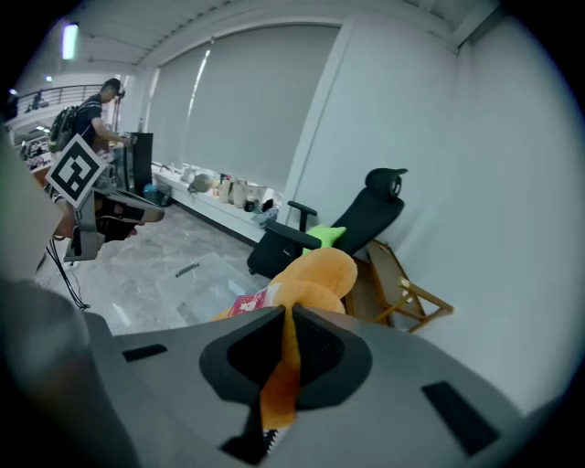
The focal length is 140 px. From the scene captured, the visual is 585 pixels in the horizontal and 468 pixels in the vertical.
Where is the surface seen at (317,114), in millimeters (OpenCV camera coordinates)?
(187, -902, 802)

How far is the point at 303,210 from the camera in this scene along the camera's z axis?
1.054 m

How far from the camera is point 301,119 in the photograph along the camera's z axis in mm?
1018

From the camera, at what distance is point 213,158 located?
143.3 cm

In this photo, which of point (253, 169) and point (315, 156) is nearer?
point (315, 156)

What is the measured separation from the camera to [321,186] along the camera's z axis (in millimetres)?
1003

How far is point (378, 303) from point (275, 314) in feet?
2.961

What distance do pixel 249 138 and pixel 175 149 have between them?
1.439 m

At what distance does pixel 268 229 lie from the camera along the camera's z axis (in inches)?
20.65

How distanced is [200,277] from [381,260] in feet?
3.694

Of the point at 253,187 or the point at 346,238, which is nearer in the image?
the point at 346,238

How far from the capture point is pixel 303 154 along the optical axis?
957mm

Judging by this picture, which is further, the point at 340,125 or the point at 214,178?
the point at 214,178

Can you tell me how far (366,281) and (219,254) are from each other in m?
1.294

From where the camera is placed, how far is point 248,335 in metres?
0.062

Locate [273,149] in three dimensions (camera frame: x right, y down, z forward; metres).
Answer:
(-0.177, -0.872, 1.214)

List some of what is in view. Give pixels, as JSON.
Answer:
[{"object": "person", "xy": [92, 120]}]

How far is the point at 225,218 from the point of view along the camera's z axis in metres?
1.477
